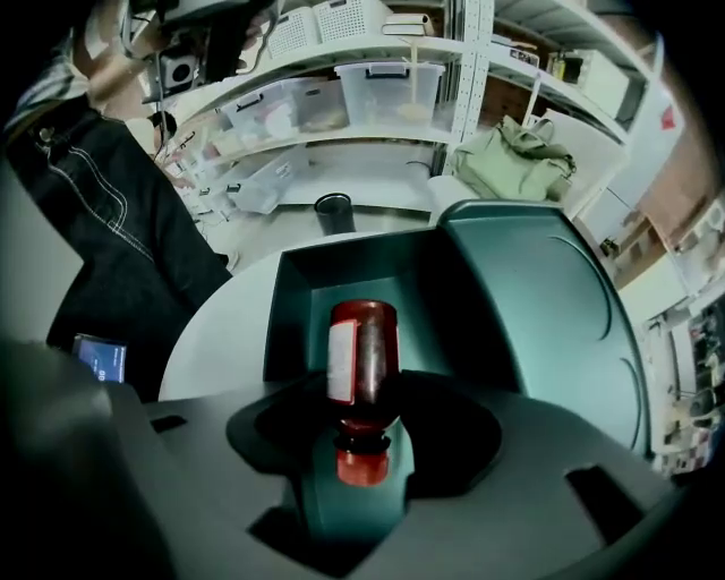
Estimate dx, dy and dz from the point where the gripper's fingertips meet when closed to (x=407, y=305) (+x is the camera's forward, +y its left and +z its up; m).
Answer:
(0.038, -0.046, 0.035)

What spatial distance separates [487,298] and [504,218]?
0.073 m

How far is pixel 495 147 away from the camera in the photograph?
0.485 metres

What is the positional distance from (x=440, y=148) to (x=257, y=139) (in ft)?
4.028

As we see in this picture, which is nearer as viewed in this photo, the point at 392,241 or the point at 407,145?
the point at 392,241

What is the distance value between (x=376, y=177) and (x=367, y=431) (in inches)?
55.09

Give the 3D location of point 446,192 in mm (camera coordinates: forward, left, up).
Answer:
(601, -342, 377)

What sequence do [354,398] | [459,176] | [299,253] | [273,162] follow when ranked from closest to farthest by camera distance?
[354,398] < [299,253] < [459,176] < [273,162]

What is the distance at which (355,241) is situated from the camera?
0.116m

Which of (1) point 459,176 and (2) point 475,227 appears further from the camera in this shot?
(1) point 459,176

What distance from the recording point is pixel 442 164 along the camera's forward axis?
1125 mm

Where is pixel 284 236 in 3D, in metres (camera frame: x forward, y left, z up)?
(1.184, 0.576, 0.364)

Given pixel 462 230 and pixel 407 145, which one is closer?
pixel 462 230

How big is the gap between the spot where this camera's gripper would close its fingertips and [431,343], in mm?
66

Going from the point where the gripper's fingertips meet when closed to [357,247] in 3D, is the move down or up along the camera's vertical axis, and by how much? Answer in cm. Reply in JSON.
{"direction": "up", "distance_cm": 8.0}

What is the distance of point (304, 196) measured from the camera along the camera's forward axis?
109.6 centimetres

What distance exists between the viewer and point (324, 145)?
1.175m

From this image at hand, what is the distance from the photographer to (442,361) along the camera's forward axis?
12.1 centimetres

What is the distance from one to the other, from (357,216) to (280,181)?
1.961ft

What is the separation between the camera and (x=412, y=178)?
111.3 centimetres

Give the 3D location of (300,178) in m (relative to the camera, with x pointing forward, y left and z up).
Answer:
(1.212, 0.499, 0.866)

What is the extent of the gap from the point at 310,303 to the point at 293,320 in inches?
1.44

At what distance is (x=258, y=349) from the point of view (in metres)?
0.140

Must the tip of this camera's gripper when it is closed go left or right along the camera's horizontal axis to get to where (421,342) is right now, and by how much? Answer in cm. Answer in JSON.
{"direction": "right", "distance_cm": 5.5}

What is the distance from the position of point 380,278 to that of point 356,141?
1.498 meters

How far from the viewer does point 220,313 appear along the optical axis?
0.161 metres

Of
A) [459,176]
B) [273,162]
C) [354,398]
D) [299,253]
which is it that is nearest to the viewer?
[354,398]
